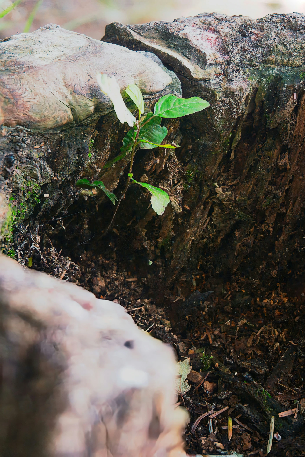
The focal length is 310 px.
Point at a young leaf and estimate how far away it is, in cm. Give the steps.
Pixel: (178, 106)
Endpoints: (154, 109), (209, 103)
Size in pixels = sqrt((209 - 154)^2 + (109 - 103)^2) = 55 px
True size ≈ 3.6 cm
Depth = focal length * true size / size in pixels = 310 * 3.6 / 55 = 20.3 cm
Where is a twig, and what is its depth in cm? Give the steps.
Pixel: (128, 178)
Endpoints: (104, 235), (150, 118)
Size in pixels = sqrt((150 - 104)^2 + (235 - 118)^2) = 126 px
True size ≈ 8.8 cm
Depth = focal length * true size / size in pixels = 310 * 8.8 / 126 = 21.7 cm
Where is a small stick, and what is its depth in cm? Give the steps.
Pixel: (270, 434)
Endpoints: (268, 453), (273, 416)
Size in pixels = sqrt((273 - 268)^2 + (453 - 416)^2) = 37 px
True size ≈ 2.6 cm
Depth = focal length * true size / size in pixels = 310 * 2.6 / 37 = 21.8 cm
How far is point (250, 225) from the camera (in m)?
0.284
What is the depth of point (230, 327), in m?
0.268
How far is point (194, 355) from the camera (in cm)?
24.3
